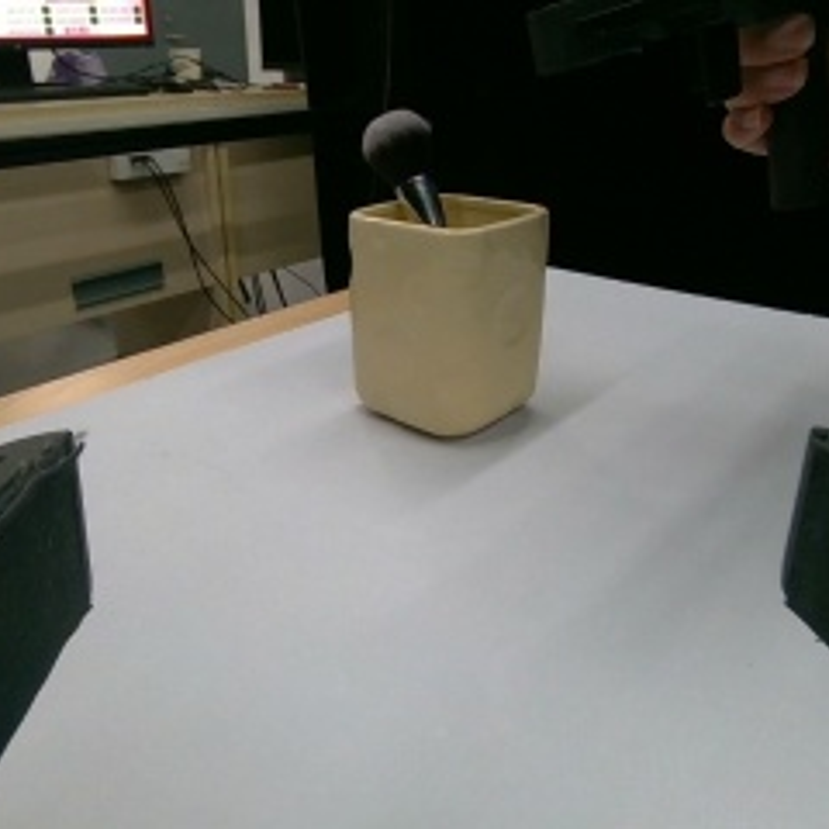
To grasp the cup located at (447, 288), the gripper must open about ten centimetres.
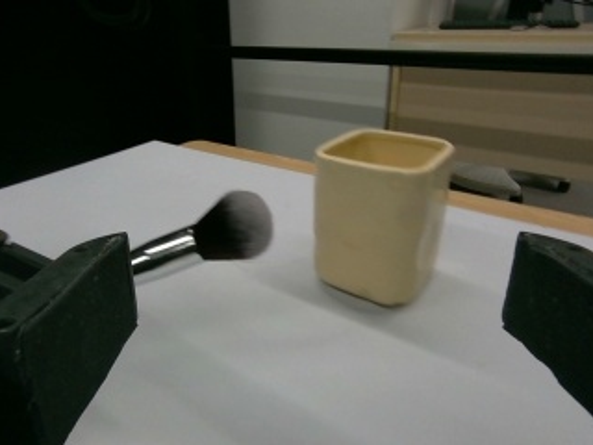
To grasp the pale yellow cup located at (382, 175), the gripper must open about nine centimetres.
